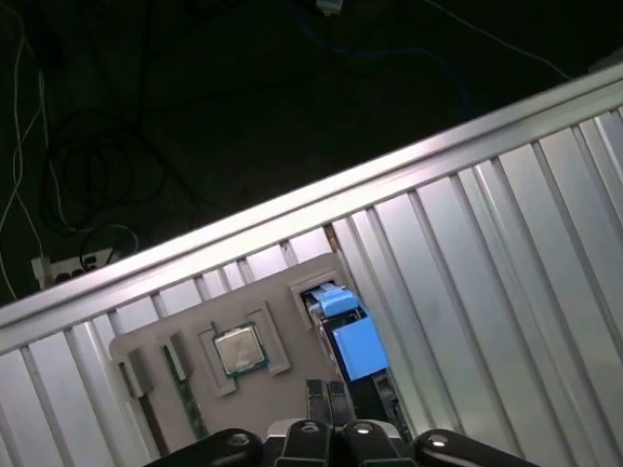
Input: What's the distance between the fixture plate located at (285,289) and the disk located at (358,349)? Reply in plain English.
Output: The segment joining the fixture plate located at (285,289) and the disk located at (358,349) has a length of 157 mm.
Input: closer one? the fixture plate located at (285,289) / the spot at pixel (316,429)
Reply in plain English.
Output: Weighing the fixture plate located at (285,289) against the spot at pixel (316,429) for camera distance, the nearer is the spot at pixel (316,429).
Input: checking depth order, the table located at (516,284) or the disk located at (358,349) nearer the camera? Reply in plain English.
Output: Of the table located at (516,284) and the disk located at (358,349), the one in front from the camera's view is the disk.
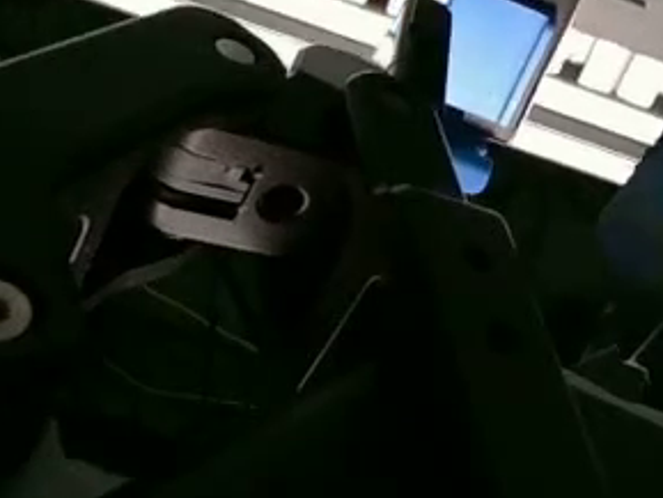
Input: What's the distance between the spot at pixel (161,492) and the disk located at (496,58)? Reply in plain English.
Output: The segment joining the spot at pixel (161,492) and the disk located at (496,58) has a length of 128 mm.
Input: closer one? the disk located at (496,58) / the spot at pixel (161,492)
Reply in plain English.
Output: Weighing the disk located at (496,58) against the spot at pixel (161,492) for camera distance, the nearer is the spot at pixel (161,492).
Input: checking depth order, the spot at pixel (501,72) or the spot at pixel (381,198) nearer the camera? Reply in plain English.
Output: Of the spot at pixel (501,72) and the spot at pixel (381,198), the one in front from the camera's view is the spot at pixel (381,198).
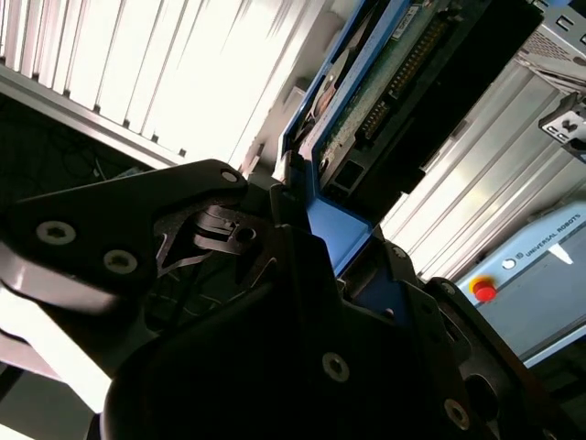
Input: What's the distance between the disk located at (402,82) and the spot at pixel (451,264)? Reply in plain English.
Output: The segment joining the disk located at (402,82) and the spot at pixel (451,264) has a length of 496 mm.
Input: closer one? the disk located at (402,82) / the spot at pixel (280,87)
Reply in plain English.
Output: Weighing the disk located at (402,82) against the spot at pixel (280,87) for camera distance, the nearer is the disk located at (402,82).
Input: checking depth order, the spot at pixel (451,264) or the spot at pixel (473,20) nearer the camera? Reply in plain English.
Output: Of the spot at pixel (451,264) and the spot at pixel (473,20), the one in front from the camera's view is the spot at pixel (473,20).
